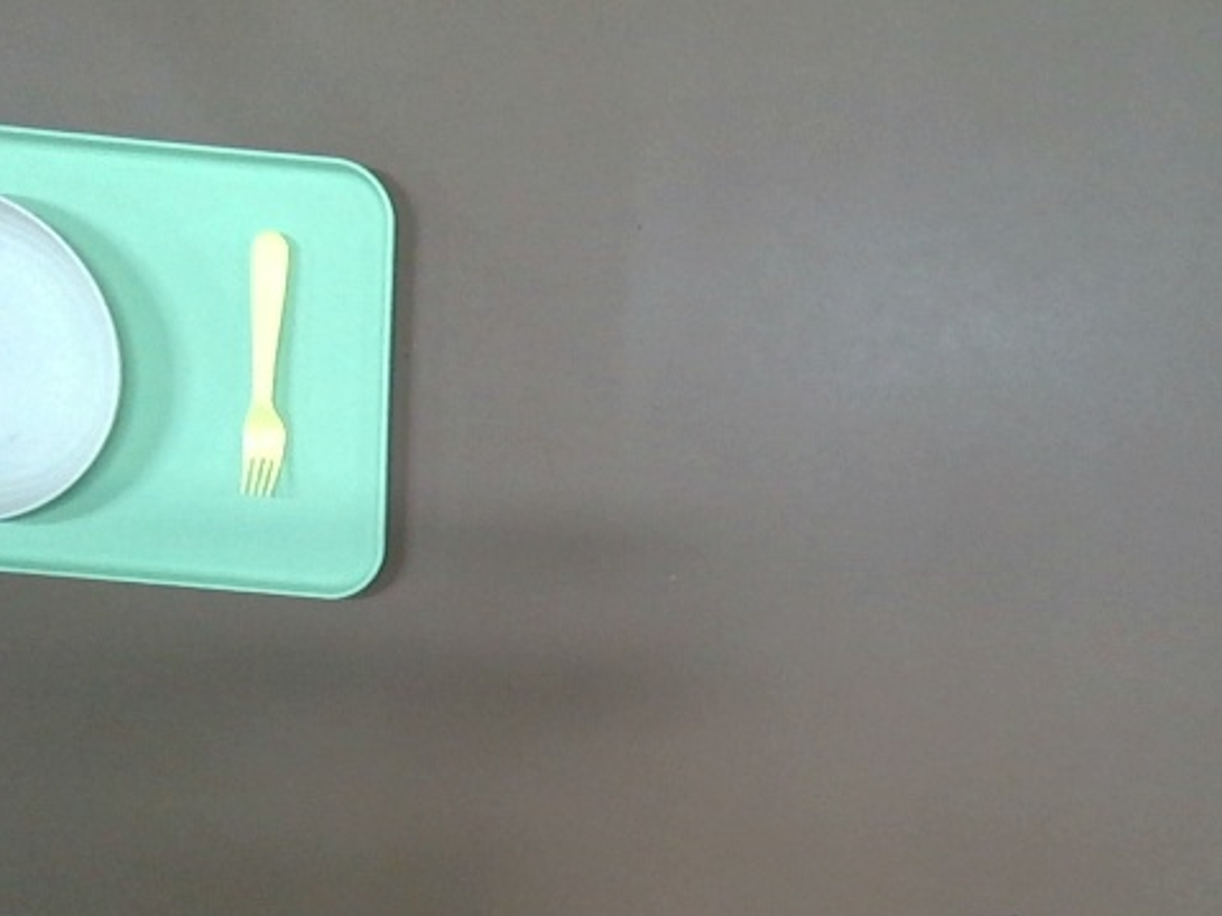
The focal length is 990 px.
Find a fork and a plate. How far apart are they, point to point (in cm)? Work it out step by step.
Fork: at (264, 361), depth ≈ 60.2 cm
Plate: at (19, 340), depth ≈ 59.8 cm
Offset in the image plane ≈ 14.9 cm
Depth offset = 60.2 - 59.8 = 0.4 cm
Straight-line distance = √(offset in the image plane² + depth offset²) = √(14.9² + 0.4²) = 14.9 cm
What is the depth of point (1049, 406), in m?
0.615
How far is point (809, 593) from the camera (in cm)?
63.4
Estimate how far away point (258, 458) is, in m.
0.613
